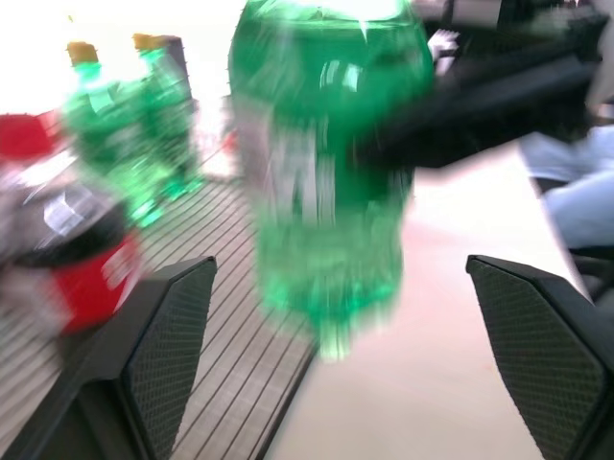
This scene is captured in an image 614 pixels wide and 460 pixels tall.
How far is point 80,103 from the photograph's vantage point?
0.978ft

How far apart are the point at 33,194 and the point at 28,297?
0.051m

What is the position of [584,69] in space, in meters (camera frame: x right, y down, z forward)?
(0.082, -0.048, 0.109)

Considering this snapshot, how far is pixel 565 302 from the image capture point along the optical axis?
6.9cm

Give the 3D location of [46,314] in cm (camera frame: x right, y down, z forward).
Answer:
(-12.3, 4.0, 17.9)

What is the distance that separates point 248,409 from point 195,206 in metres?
0.237

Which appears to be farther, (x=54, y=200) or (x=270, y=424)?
(x=270, y=424)

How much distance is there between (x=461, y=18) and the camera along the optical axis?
0.146m

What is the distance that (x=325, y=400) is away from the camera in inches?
8.40

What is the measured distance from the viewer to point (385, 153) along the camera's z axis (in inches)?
4.32

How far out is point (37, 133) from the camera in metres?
0.158

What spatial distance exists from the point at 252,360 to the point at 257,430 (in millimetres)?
45

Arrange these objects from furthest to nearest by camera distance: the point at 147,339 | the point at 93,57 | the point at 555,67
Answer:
the point at 93,57 → the point at 555,67 → the point at 147,339

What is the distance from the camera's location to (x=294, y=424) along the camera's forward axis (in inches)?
7.98

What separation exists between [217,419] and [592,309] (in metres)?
0.193

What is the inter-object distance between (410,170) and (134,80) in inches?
11.55

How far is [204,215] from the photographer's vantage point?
1.251ft

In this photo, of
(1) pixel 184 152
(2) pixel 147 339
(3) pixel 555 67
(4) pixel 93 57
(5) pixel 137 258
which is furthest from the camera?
(1) pixel 184 152

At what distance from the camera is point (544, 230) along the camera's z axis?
34.8 cm

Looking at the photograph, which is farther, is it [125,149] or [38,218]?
[125,149]

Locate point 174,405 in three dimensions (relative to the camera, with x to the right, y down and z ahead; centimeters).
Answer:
(-2.5, 3.3, 7.2)

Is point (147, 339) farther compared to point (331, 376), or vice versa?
point (331, 376)

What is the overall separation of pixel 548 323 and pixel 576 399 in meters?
0.013
